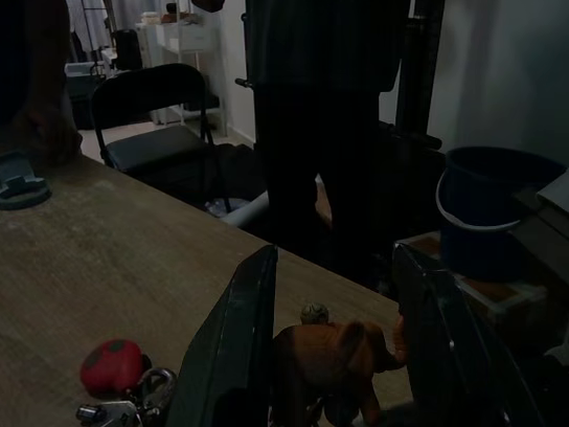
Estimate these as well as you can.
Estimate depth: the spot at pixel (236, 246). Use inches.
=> 17.4in
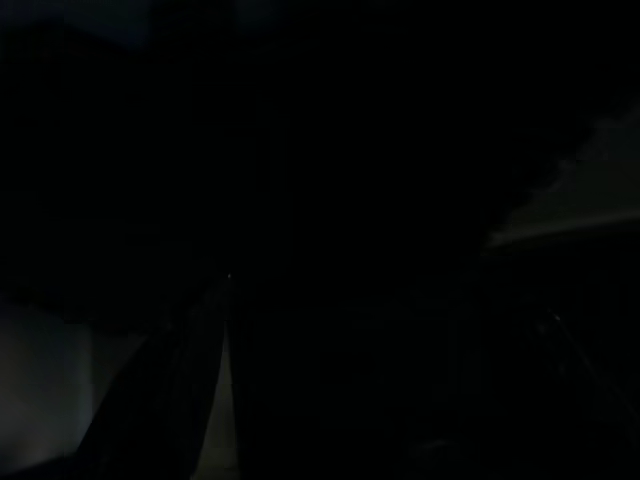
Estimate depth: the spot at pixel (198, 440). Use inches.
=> 3.3in
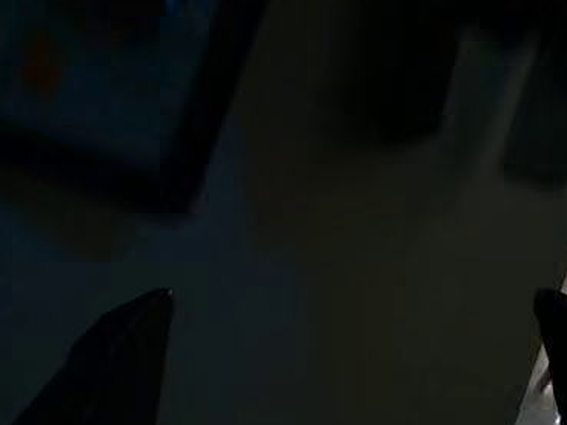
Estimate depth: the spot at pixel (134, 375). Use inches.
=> 3.4in
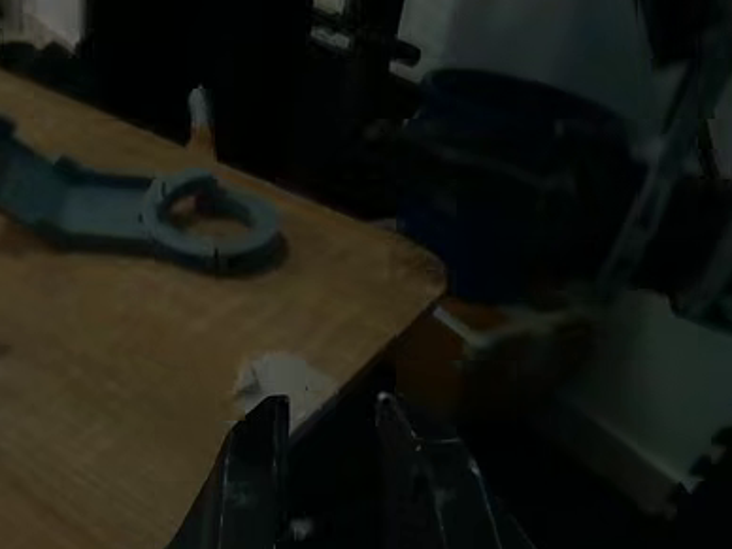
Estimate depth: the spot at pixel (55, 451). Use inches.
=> 8.2in
